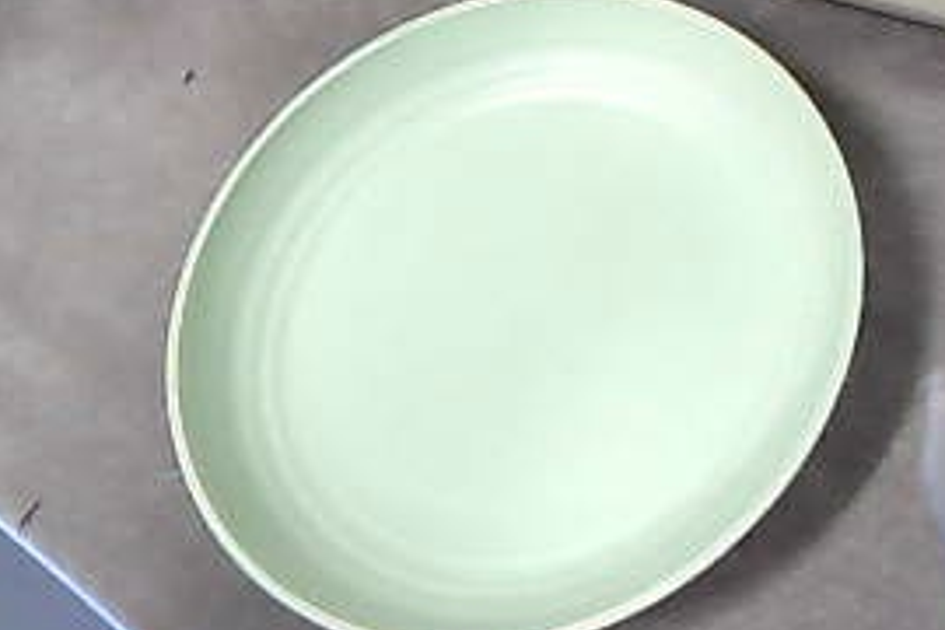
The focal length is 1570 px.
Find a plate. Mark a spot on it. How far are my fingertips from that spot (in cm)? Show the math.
Where the fingertips would meet: pixel (404, 450), depth ≈ 13.4 cm
Plate: pixel (523, 309), depth ≈ 44.5 cm
Ahead = object depth - fingertip depth = 44.5 - 13.4 = 31.1 cm
Right of the fingertips ≈ 3.3 cm
Down from the fingertips ≈ 2.1 cm
Distance = √(ahead² + right² + down²) = √(31.1² + 3.3² + 2.1²) = 31.3 cm
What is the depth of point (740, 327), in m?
0.412
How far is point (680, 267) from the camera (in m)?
0.428
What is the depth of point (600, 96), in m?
0.471
